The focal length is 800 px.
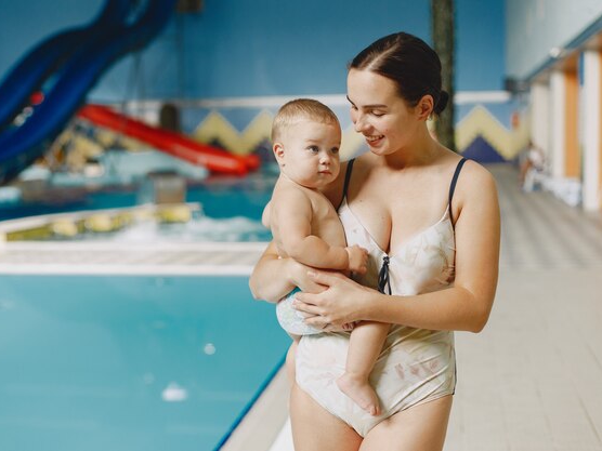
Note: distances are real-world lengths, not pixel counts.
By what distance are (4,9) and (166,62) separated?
4810mm

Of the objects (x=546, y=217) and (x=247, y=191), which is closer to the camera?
(x=546, y=217)

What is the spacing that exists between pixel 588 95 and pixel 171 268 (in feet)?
21.2

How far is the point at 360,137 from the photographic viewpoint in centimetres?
2125

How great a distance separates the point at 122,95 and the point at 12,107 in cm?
907

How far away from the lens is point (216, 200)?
45.1 ft

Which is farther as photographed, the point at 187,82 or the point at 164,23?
the point at 187,82

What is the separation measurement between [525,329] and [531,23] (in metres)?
11.2

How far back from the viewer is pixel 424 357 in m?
1.52

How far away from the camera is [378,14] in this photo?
20.9 meters

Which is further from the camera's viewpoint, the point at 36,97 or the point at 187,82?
the point at 187,82

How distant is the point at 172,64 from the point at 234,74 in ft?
5.78

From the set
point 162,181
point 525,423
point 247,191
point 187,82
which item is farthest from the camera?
point 187,82

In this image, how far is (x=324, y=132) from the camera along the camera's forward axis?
4.95 ft

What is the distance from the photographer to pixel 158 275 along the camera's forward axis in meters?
6.83

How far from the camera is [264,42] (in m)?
21.3

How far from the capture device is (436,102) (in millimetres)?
1481

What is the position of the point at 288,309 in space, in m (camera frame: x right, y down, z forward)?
(-0.02, 0.16, 1.53)

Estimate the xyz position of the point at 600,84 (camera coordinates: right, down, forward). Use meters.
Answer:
(3.91, -1.84, 10.47)

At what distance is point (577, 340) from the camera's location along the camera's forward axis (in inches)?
175

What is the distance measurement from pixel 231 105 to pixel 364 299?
21.0 metres

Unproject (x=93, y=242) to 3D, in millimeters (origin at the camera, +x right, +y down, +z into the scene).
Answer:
(-2202, 184, 8472)

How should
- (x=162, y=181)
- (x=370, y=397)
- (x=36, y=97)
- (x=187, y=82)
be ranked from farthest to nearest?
1. (x=187, y=82)
2. (x=36, y=97)
3. (x=162, y=181)
4. (x=370, y=397)
